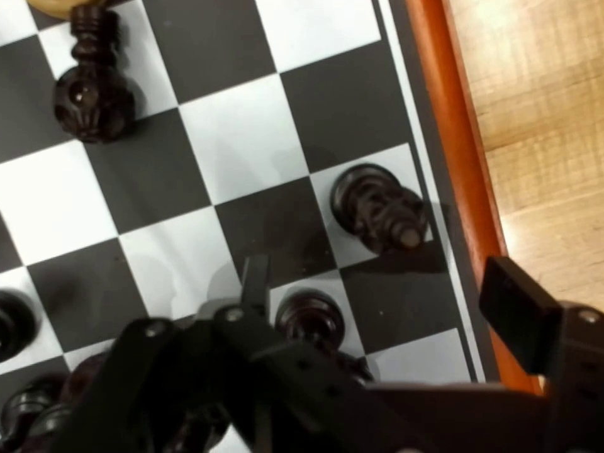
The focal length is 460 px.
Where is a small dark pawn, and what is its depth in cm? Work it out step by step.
Pixel: (379, 209)
Edge pixels: (358, 236), (400, 185)
Apparent size = √((400 - 358)² + (236 - 185)²) = 66 px
Real size ≈ 1.9 cm
Distance from the camera = focal length · real size / apparent size = 460 · 1.9 / 66 = 13.2 cm
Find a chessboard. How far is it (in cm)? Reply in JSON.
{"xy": [113, 228], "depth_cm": 18.2}
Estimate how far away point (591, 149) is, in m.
0.195
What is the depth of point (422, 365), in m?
0.193
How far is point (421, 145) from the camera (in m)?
0.176
